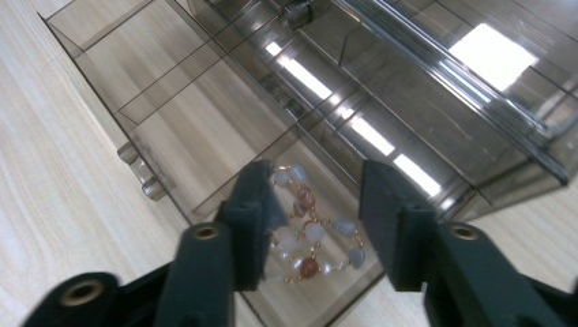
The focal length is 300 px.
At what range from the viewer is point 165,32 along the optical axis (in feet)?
0.762

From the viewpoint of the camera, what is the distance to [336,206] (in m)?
0.179

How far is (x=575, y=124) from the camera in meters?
0.082

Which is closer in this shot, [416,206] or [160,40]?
[416,206]

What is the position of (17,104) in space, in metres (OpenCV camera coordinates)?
(-0.193, -0.042, 0.209)

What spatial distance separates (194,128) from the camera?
7.88 inches

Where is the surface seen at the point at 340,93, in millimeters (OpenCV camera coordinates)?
(36, -49, 208)

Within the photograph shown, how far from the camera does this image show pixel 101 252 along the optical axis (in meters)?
0.171

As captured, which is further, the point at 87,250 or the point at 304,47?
the point at 304,47

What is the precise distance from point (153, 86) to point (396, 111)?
173 mm

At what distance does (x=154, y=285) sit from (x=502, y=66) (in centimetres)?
26.3

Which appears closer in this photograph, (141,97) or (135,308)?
(135,308)

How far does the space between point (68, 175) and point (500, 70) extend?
0.309 metres

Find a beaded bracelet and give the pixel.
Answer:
(310, 230)

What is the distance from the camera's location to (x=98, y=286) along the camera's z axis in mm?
56

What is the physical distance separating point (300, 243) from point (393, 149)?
97 millimetres

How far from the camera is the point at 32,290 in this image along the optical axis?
0.537 ft

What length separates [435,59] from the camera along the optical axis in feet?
0.295
